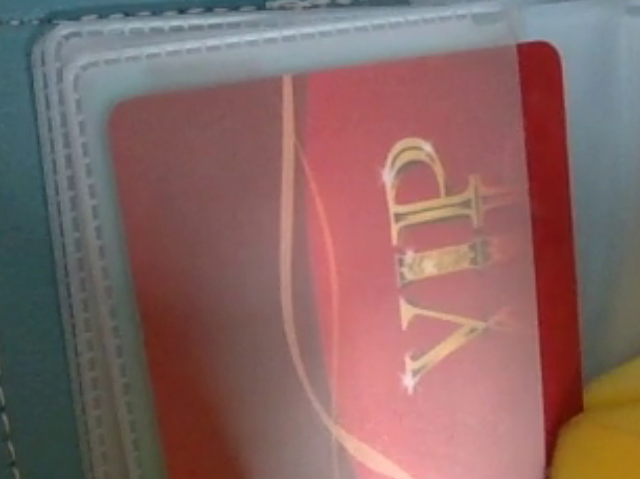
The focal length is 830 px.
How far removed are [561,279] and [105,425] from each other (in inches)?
2.32

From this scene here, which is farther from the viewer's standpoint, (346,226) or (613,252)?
(613,252)

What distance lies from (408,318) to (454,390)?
0.45 inches

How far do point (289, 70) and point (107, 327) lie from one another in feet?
0.109

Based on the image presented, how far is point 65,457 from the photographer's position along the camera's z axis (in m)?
0.082

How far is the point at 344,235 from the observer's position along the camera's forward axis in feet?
0.305

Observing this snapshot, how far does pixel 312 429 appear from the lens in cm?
9.3

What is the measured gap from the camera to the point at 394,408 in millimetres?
98

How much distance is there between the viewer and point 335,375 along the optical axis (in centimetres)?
9.4

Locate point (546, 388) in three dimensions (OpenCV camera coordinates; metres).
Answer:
(0.029, 0.019, 0.108)

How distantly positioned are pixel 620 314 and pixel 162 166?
69 millimetres

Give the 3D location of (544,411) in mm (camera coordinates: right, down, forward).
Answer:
(29, 22, 108)

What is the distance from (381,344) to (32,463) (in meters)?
0.041

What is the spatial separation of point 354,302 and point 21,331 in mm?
37

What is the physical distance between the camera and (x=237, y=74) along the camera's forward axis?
87 millimetres

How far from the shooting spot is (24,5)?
0.079 metres

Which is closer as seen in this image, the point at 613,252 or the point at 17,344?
the point at 17,344

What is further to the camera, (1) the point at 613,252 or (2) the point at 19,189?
(1) the point at 613,252

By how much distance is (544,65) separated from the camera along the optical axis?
103 mm

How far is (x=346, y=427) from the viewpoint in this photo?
0.312 ft

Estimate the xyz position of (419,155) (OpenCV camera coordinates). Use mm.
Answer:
(11, -9, 96)
